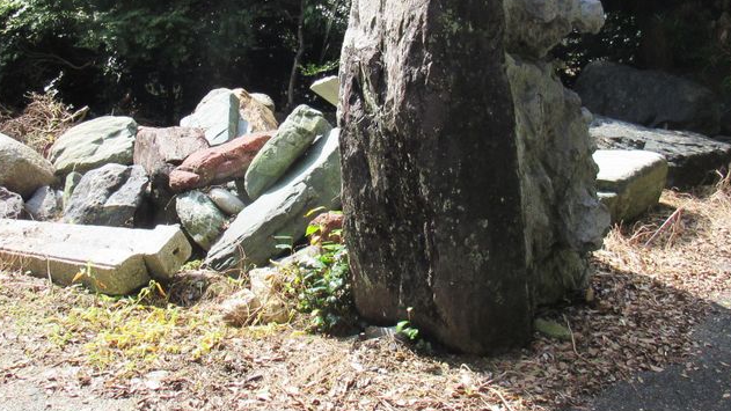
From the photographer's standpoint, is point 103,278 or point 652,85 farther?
point 652,85

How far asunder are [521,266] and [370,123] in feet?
3.49

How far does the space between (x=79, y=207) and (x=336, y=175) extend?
84.7 inches

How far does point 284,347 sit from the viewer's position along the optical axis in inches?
188

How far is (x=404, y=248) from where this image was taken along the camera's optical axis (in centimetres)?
455

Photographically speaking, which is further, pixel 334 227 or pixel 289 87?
pixel 289 87

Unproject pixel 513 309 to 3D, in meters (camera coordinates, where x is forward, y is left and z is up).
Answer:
(4.54, -0.76, -0.53)

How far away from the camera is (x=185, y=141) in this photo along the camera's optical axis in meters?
7.39

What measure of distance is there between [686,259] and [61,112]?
266 inches

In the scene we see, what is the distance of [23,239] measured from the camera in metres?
6.10

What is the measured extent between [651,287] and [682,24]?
16.5 feet

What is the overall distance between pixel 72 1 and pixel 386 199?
7.02 meters

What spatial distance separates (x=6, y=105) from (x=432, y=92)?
854 cm

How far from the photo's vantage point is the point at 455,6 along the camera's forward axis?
13.6ft

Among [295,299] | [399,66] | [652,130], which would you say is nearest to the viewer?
[399,66]

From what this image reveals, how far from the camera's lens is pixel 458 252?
171 inches

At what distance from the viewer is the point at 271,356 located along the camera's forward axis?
4.69 meters

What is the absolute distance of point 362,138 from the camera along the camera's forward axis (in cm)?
455

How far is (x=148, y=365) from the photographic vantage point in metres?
4.58

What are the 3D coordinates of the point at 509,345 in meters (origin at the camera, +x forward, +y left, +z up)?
(4.63, -0.75, -0.73)

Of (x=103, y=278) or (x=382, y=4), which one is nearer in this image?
(x=382, y=4)

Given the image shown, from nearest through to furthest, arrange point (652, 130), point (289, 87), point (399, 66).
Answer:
point (399, 66) → point (652, 130) → point (289, 87)

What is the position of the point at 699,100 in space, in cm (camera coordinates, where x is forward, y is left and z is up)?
(979, -375, 119)
